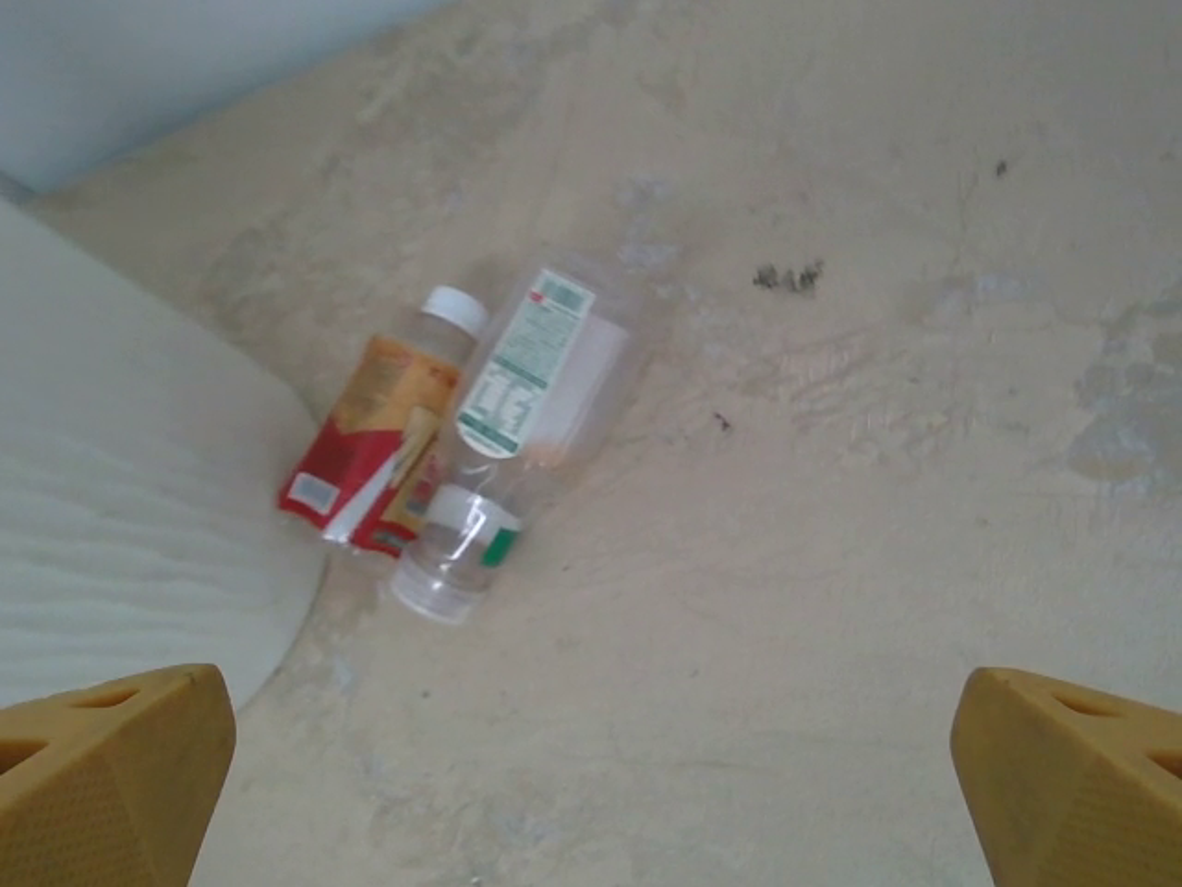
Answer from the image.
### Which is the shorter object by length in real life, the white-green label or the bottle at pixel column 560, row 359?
the white-green label

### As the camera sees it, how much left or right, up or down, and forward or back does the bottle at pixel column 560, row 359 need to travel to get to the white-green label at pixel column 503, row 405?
left by 2.3 cm, down by 1.8 cm, forward by 0.4 cm

